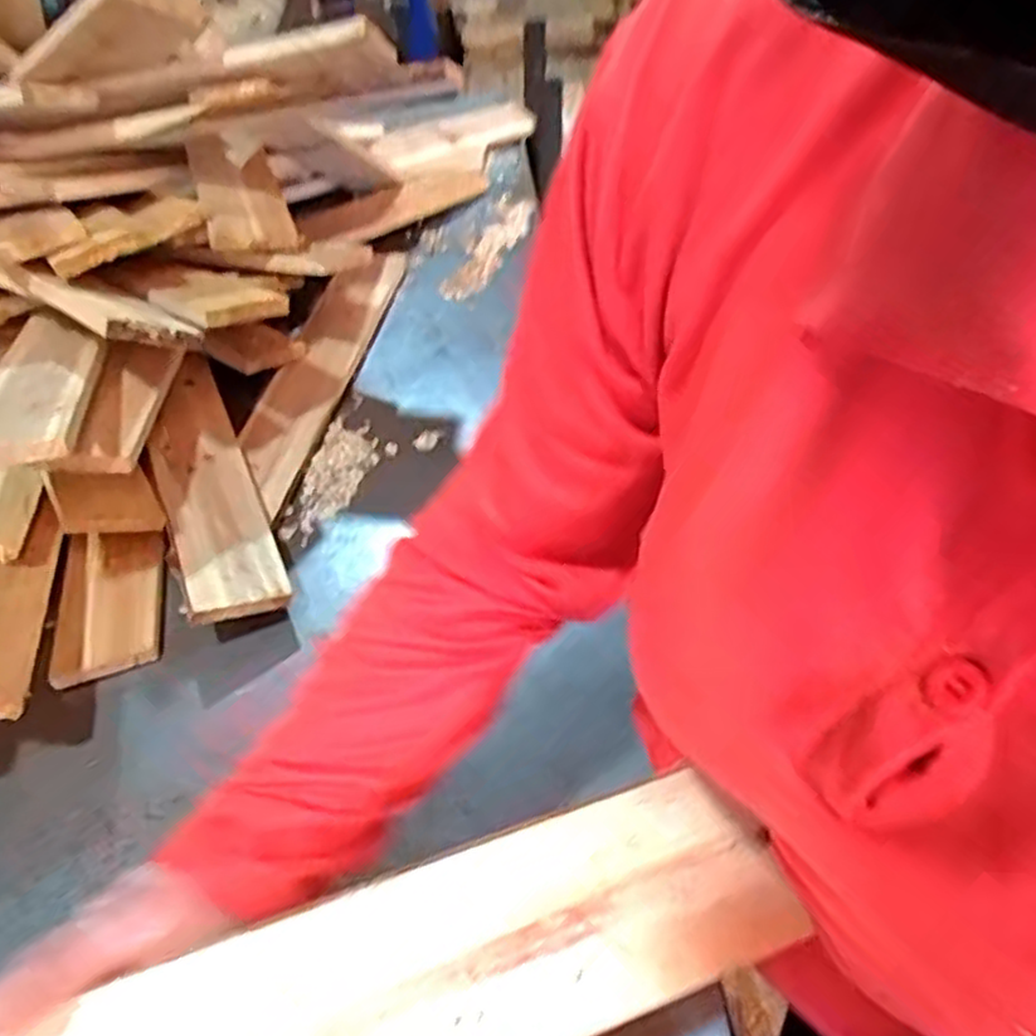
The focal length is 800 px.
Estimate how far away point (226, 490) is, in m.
0.714
